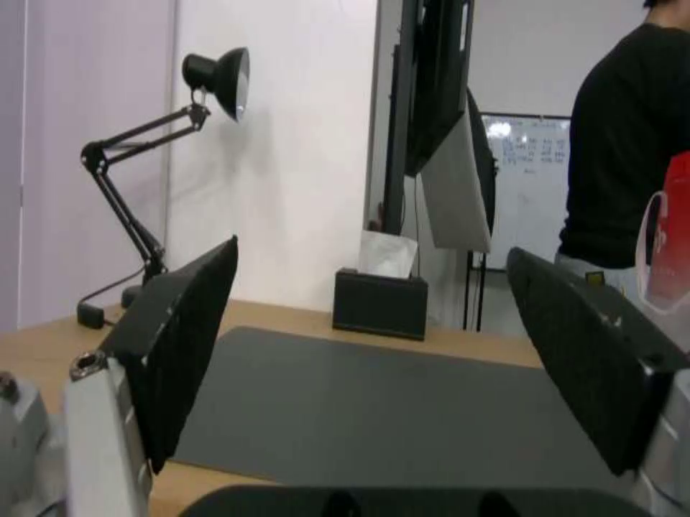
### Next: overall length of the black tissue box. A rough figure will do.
Around 195 mm.

